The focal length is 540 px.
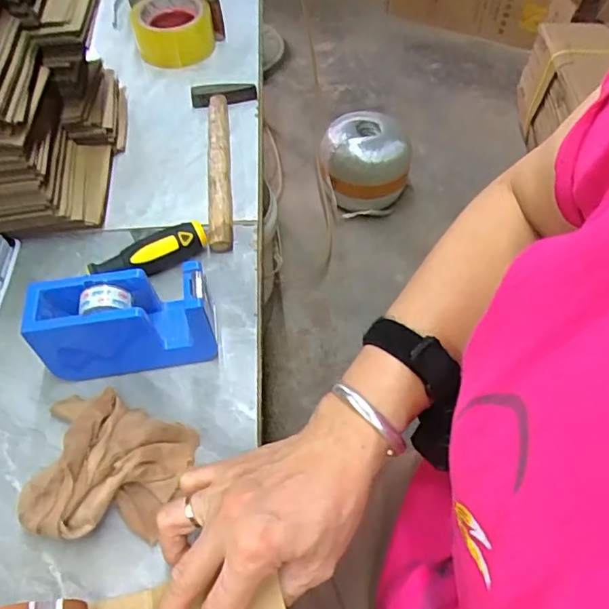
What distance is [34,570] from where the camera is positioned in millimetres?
354

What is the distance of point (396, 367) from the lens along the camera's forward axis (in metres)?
0.337

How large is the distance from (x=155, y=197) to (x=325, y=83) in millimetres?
1381

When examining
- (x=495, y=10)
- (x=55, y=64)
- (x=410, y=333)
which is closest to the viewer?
(x=410, y=333)

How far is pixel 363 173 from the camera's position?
1.347m

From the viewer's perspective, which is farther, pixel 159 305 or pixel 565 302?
pixel 159 305

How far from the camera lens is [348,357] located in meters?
1.265

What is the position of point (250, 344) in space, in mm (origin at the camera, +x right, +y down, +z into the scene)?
(-45, 33, 452)

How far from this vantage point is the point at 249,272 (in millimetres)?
494

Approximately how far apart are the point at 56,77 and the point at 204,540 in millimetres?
420

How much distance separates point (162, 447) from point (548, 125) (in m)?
1.421

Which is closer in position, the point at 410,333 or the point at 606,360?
the point at 606,360

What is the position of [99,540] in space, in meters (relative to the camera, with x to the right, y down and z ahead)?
(-0.139, 0.160, 0.365)

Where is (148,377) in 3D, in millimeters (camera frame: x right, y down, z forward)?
(-126, 59, 434)

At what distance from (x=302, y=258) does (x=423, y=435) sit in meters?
1.043

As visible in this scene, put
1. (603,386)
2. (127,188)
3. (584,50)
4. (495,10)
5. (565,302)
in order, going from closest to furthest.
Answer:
(603,386) < (565,302) < (127,188) < (584,50) < (495,10)

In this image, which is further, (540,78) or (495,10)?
(495,10)

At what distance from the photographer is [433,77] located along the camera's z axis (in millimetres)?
1780

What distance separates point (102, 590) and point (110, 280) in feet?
0.684

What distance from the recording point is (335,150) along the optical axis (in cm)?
134.4

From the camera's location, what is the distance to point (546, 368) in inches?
7.61

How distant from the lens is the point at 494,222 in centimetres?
35.6

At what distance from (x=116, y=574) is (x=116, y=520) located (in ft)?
0.113
